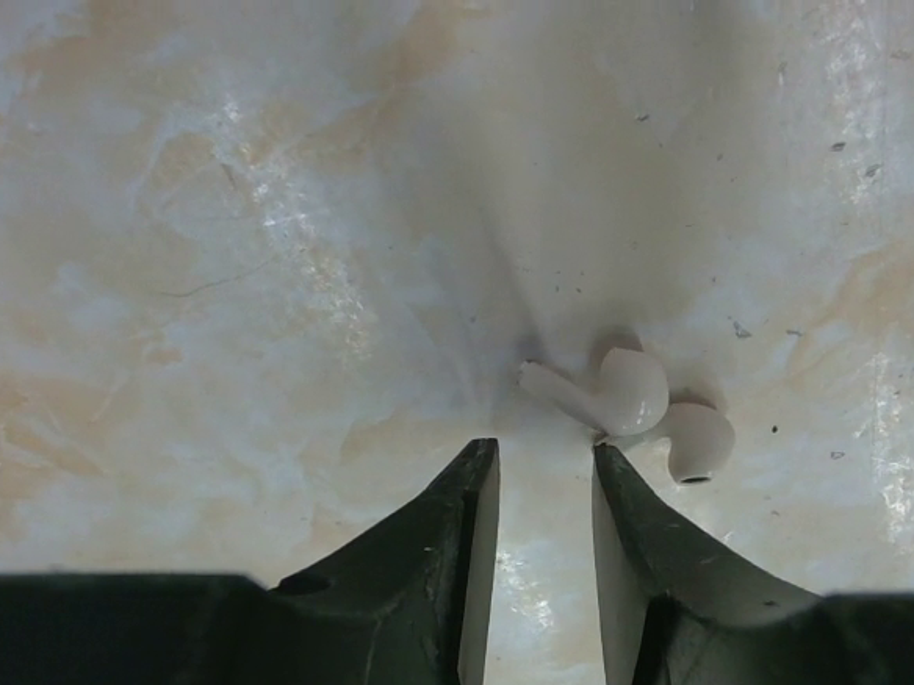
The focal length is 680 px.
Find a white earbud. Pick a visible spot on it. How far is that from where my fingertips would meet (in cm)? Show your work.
Where the fingertips would meet: pixel (540, 463), depth ≈ 14.9 cm
White earbud: pixel (623, 407), depth ≈ 14.7 cm
Ahead = object depth − fingertip depth = 14.7 − 14.9 = -0.2 cm
Right of the fingertips ≈ 1.8 cm
Down from the fingertips ≈ -1.2 cm
Straight-line distance = √(ahead² + right² + down²) = √((-0.2)² + 1.8² + (-1.2)²) = 2.2 cm
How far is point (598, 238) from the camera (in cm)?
13.1
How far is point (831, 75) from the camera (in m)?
0.12
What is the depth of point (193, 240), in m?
0.13
